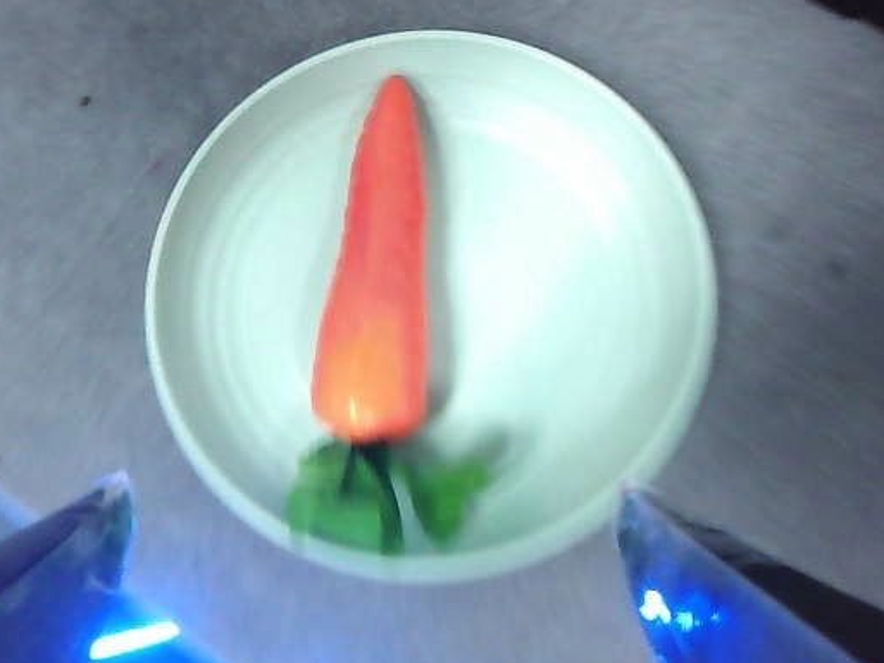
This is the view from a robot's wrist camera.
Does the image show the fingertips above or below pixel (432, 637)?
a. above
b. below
a
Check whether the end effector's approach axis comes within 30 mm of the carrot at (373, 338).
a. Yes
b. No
a
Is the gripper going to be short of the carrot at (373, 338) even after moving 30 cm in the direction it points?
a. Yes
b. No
b
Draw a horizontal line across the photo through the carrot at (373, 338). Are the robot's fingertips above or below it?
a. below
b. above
a
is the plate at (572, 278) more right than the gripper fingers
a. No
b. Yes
b
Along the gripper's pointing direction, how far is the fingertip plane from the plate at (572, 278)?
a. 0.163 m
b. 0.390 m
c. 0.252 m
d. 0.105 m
a
